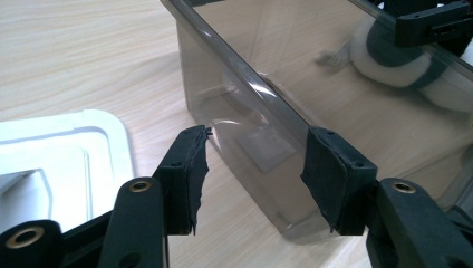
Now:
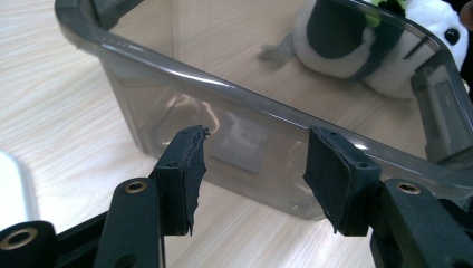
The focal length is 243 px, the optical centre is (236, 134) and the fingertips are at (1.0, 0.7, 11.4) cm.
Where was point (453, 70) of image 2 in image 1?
out of view
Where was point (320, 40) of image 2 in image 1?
[377, 52]
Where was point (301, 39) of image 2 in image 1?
[360, 48]
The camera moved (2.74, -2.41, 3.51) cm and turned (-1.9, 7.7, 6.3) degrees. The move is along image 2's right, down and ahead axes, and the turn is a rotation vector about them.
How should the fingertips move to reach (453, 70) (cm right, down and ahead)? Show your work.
Match in image 1: out of view, so can't triangulate
Estimated depth ≈ 22.1 cm
Right of the camera ≈ 19.9 cm
Down from the camera ≈ -5.8 cm
From the fingertips = (right, down, depth) - fingertips = (19.9, -5.8, 22.1) - (1.0, 0.7, 11.4) = (18.9, -6.5, 10.7) cm
Between the fingers? no
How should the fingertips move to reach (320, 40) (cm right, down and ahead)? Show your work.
Match in image 1: (377, 52)
Lens distortion: small
With the camera's turn undone = (377, 52) rotated by (1.9, -7.7, -6.3) degrees = (328, 36)
Shift in x = 328 - 320 = 8 px, too small to triangulate
Estimated depth ≈ 29.8 cm
Right of the camera = (x - centre x) × depth / focal length = (320 - 236) × 29.8 / 243 = 10.3 cm
Down from the camera = (y - centre y) × depth / focal length = (40 - 134) × 29.8 / 243 = -11.5 cm
From the fingertips = (right, down, depth) - fingertips = (10.3, -11.5, 29.8) - (1.0, 0.7, 11.4) = (9.3, -12.2, 18.4) cm
Between the fingers? no
